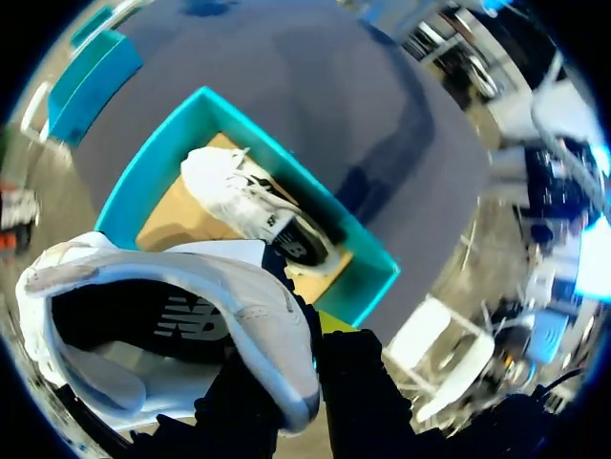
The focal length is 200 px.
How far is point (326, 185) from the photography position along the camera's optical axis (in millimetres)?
370

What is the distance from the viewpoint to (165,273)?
0.262 ft

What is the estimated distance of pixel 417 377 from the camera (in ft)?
2.521

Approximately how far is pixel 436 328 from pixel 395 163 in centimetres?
102.0

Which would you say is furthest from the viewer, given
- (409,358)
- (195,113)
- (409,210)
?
(409,358)

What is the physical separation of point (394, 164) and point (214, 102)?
1.217ft

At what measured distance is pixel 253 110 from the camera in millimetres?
337

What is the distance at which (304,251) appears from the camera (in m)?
0.318

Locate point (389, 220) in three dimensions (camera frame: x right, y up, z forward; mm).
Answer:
(179, 29, 398)

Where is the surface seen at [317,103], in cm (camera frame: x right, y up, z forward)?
(2.8, 27.2, 35.8)

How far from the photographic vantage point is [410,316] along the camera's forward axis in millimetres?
428

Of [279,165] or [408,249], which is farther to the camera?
[408,249]

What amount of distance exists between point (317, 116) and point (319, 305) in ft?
1.211

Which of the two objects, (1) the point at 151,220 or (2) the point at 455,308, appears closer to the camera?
(1) the point at 151,220

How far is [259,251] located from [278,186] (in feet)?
0.812

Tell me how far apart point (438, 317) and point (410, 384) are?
4.115 ft

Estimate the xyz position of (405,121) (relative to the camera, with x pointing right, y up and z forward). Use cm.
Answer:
(24.9, 27.7, 39.6)

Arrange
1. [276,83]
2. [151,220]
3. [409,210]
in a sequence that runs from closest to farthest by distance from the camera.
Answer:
[151,220] < [276,83] < [409,210]

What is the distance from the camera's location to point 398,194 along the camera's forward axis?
15.73 inches

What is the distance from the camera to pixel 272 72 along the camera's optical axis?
1.103 feet

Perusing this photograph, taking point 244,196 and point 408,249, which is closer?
point 244,196

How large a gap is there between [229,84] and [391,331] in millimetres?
678

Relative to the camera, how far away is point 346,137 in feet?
1.221
